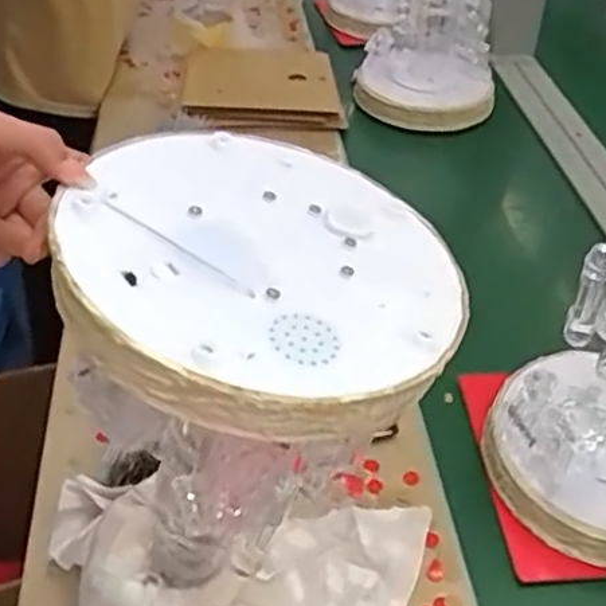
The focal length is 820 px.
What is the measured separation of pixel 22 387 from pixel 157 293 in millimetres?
1089

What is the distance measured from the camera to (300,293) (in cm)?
40.1

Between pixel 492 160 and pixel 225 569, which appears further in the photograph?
pixel 492 160

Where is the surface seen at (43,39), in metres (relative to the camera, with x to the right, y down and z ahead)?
(-0.367, -0.373, 1.155)

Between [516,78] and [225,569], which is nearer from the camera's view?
[225,569]

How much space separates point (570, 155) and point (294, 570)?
0.803m

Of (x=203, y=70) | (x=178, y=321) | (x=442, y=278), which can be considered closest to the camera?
(x=178, y=321)

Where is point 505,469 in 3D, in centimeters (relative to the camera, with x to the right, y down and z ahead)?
(17.4, 14.3, 70.7)

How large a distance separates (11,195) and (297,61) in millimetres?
946

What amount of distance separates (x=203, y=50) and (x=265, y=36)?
120 mm

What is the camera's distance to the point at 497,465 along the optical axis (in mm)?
716

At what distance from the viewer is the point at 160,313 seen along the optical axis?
1.201 ft

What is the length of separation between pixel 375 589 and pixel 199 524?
264mm

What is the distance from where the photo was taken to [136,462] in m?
0.690

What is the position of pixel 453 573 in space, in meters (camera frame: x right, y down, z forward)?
(0.120, 0.213, 0.660)

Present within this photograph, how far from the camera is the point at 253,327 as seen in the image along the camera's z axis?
14.74 inches

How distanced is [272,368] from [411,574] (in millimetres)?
360

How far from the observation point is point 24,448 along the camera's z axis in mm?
1365

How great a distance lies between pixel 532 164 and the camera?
114.0 cm

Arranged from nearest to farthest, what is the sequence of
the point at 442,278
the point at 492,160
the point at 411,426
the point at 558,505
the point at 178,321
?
the point at 178,321 < the point at 442,278 < the point at 558,505 < the point at 411,426 < the point at 492,160

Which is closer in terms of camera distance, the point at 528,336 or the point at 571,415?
the point at 571,415

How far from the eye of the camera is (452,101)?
1.210 m

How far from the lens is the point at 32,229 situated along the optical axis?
44.4 centimetres
